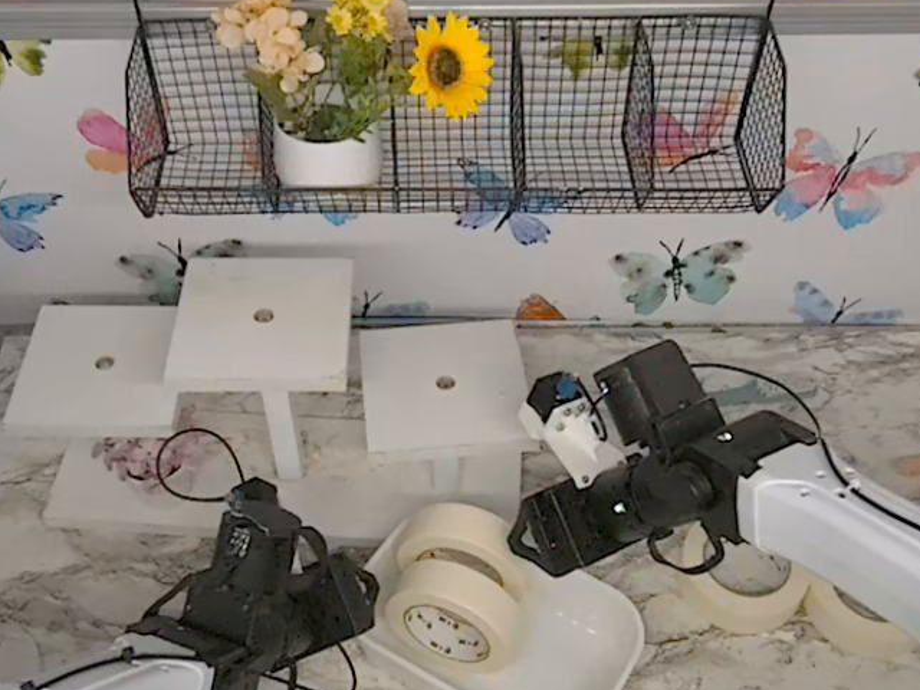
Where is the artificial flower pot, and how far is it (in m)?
(328, 105), 0.947 m
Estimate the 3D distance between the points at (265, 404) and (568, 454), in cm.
30.7
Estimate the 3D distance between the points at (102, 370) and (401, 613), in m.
0.352
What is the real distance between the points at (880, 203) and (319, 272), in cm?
61.2
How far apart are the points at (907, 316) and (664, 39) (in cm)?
51.1
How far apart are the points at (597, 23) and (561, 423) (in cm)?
36.5
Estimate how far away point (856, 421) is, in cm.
115.9
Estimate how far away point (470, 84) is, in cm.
84.1
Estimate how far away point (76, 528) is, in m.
1.066
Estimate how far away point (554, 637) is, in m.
0.984
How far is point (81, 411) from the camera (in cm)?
95.6
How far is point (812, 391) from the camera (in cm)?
117.8
